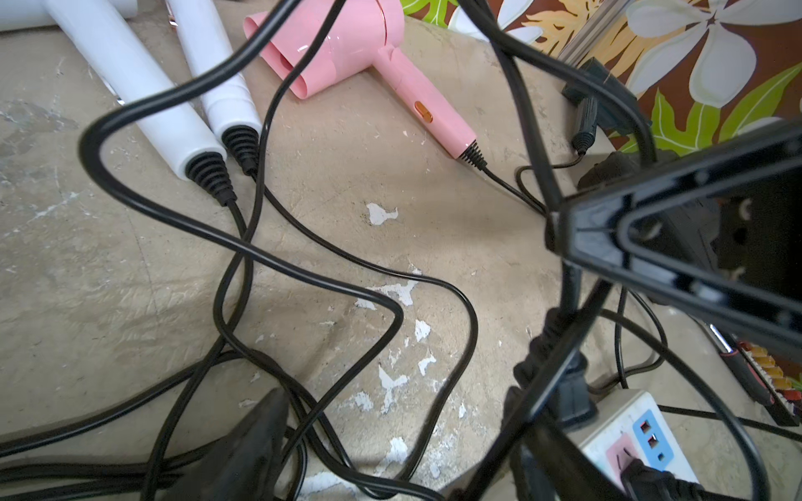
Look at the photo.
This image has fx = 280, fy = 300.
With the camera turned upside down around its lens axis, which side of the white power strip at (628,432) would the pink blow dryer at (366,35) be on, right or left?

right

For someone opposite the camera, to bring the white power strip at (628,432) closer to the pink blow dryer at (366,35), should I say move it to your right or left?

right

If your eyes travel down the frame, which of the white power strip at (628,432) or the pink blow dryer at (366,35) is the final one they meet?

the white power strip

